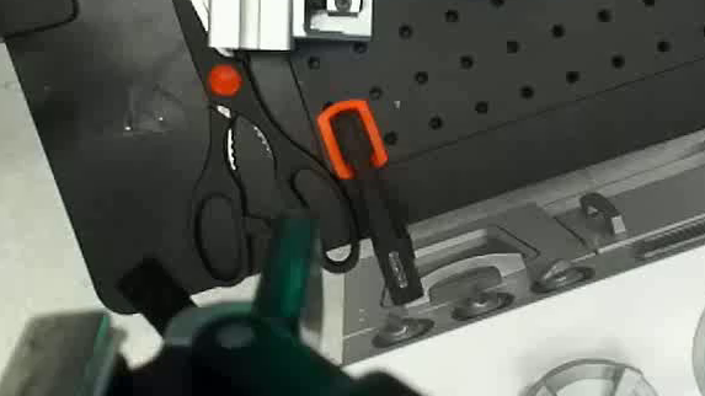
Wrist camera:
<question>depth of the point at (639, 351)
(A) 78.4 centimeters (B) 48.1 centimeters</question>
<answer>A</answer>
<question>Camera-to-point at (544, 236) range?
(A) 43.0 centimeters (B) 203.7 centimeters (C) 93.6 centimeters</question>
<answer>C</answer>
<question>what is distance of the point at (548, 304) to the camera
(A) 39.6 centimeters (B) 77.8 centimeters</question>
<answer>B</answer>
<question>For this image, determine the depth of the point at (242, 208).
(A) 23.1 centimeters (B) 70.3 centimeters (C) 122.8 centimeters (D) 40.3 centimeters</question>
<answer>B</answer>
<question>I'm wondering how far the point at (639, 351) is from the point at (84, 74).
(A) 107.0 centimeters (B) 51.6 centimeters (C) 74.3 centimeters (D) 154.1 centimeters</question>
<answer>B</answer>
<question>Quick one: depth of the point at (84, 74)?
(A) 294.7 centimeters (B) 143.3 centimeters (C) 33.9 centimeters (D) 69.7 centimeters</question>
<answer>D</answer>
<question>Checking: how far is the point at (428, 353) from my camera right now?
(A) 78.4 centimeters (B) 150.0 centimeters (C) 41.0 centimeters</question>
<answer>A</answer>
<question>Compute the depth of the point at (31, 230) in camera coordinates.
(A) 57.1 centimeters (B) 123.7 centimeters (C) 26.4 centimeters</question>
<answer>B</answer>
